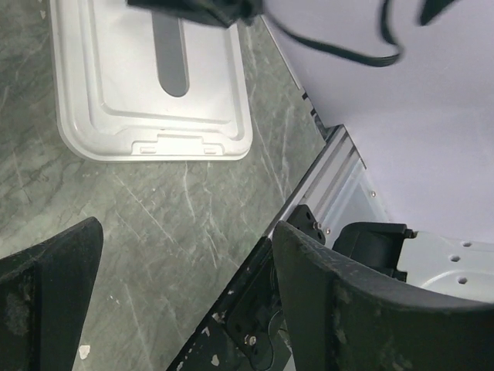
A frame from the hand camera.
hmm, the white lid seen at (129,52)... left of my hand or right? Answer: Left.
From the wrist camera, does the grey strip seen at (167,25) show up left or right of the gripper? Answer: Going by the photo, left.
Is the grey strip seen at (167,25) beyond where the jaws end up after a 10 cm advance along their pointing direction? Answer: yes
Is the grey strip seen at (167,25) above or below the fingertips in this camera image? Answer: The grey strip seen at (167,25) appears above the fingertips in the camera image.
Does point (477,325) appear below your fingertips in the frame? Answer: Yes.
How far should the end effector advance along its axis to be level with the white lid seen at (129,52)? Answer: Close to 20.5 cm.
